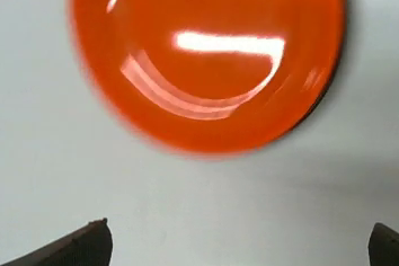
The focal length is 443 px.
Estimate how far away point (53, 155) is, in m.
0.326
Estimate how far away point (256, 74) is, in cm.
25.1
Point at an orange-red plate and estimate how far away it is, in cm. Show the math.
Position in the image: (207, 24)
Endpoints: (73, 29), (342, 29)
Apparent size = 342 - 73 = 269 px
Physical size ~ 15.5 cm
Depth = focal length * physical size / apparent size = 443 * 15.5 / 269 = 25.5 cm
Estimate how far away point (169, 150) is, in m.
0.297
